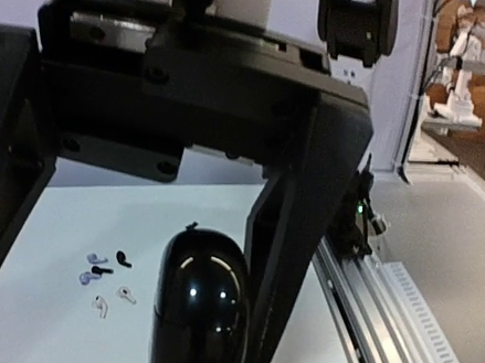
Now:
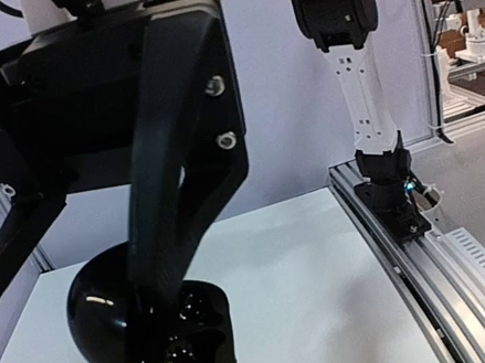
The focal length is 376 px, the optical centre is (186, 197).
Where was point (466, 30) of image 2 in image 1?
[453, 88]
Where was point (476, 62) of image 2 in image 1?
[451, 120]
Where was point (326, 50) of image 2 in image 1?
[335, 57]
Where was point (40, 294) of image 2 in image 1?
out of view
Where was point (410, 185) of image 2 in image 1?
[360, 209]
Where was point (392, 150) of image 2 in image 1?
[360, 171]
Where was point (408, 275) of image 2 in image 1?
[339, 290]
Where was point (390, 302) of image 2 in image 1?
[317, 311]
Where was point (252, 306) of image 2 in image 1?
hidden
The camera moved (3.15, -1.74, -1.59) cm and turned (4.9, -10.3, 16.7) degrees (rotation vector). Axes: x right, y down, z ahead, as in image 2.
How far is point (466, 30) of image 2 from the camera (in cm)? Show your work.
Match in image 1: (453, 88)
Lens distortion: too large to triangulate
Depth by eye ≈ 102.1 cm
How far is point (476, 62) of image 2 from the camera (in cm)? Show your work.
Match in image 1: (451, 120)
Lens distortion: too large to triangulate
Depth by eye ≈ 99.8 cm
